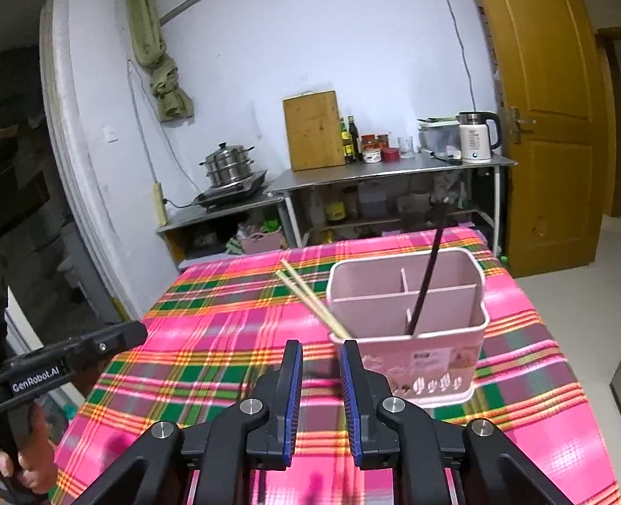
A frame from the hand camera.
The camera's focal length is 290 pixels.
### Please tell me whether the surface at (x=82, y=246) or the surface at (x=531, y=136) is farther from the camera.
the surface at (x=82, y=246)

### Estimate how far from the lens the surface at (x=187, y=191) is.
~1.75 metres

### What's the distance to the surface at (x=382, y=61) from the camera position?
~1.37 metres

